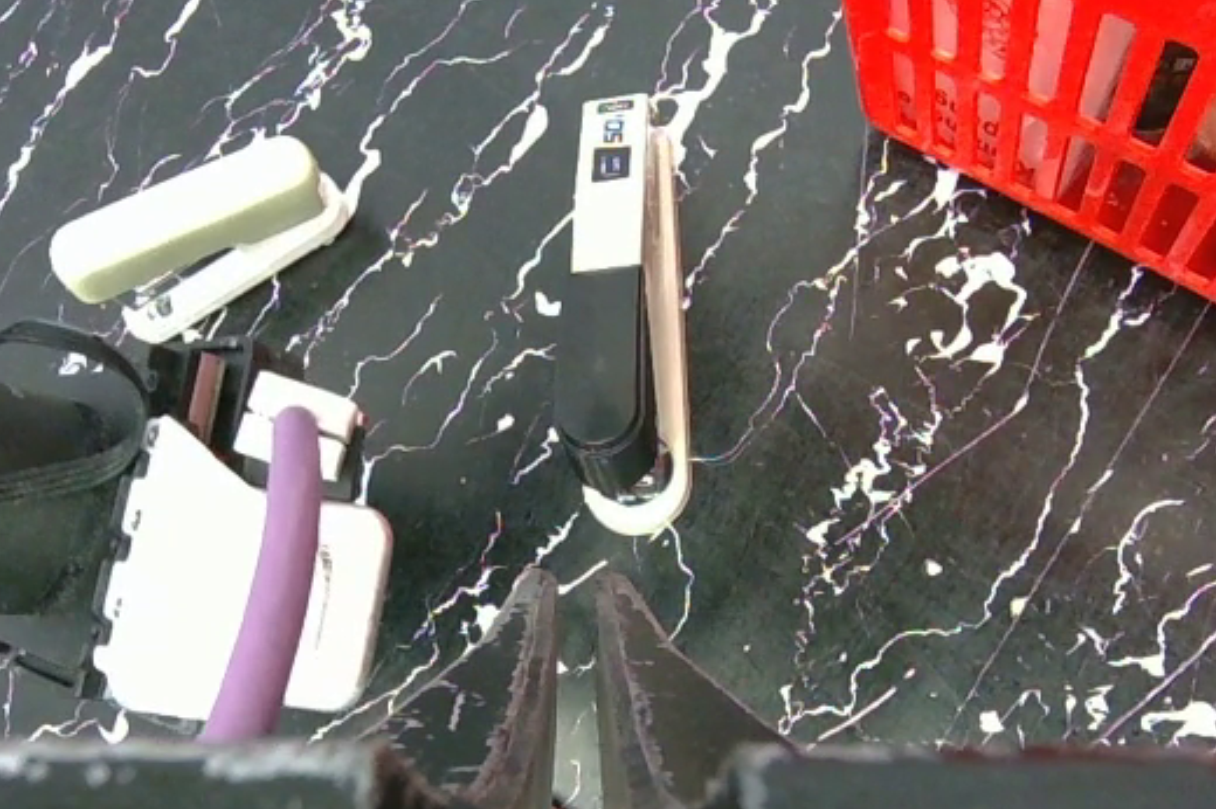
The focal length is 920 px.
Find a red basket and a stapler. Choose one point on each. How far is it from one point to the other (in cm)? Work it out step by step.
Red basket: pixel (1030, 45), depth ~ 22.9 cm
Stapler: pixel (618, 365), depth ~ 26.6 cm
Gap in the image plane ~ 12.8 cm
Depth gap = 26.6 - 22.9 = 3.7 cm
Total distance = sqrt(gap in the image plane**2 + depth gap**2) = sqrt(12.8**2 + 3.7**2) = 13.3 cm
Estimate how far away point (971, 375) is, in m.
0.300
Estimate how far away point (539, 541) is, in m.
0.323
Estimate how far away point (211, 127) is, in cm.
41.0
